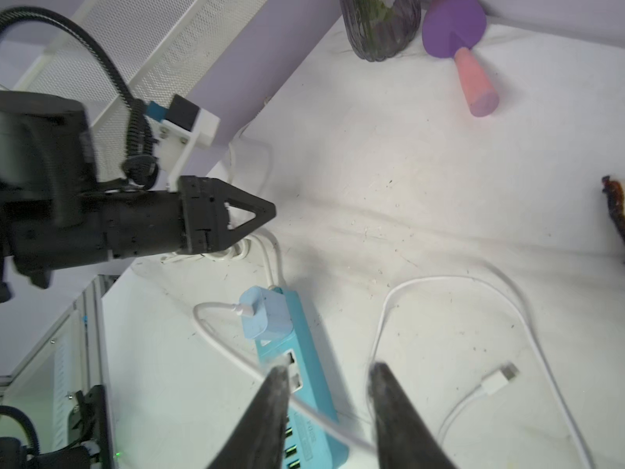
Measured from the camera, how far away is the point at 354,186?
1.051 feet

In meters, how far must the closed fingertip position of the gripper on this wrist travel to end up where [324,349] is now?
0.187

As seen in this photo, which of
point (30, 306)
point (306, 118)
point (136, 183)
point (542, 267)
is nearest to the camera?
point (542, 267)

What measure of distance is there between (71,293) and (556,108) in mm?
813

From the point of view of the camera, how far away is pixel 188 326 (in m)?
0.382

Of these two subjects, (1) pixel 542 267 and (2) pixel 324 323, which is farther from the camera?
(2) pixel 324 323

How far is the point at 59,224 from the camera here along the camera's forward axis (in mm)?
195

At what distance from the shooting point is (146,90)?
0.286 metres

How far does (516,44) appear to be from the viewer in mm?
275

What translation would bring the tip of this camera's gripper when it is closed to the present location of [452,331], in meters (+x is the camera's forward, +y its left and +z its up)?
(0.125, -0.115, -0.028)

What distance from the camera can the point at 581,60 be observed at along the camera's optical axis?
0.237m

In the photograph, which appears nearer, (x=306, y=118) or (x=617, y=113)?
(x=617, y=113)

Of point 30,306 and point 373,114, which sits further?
point 30,306

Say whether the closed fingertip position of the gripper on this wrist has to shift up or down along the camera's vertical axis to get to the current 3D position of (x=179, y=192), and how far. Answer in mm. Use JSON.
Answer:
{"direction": "up", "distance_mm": 85}

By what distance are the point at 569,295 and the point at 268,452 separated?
239mm

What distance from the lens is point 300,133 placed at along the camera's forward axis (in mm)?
402

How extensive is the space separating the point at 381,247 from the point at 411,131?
13.8 cm

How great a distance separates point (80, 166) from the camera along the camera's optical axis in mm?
194

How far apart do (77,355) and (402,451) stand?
2.085ft

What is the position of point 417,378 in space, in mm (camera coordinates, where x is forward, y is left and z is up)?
(223, -91, -115)

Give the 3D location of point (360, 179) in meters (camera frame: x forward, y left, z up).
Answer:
(0.319, -0.060, 0.064)

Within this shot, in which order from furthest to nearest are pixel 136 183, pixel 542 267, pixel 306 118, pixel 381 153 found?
pixel 306 118
pixel 381 153
pixel 136 183
pixel 542 267

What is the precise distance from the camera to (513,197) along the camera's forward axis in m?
0.230

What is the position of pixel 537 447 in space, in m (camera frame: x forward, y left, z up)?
(0.174, -0.155, -0.137)

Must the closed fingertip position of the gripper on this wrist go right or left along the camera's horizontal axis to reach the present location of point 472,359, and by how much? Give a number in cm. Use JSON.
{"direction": "right", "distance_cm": 12.5}

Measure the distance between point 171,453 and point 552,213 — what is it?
0.465 metres

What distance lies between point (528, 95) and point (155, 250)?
0.382m
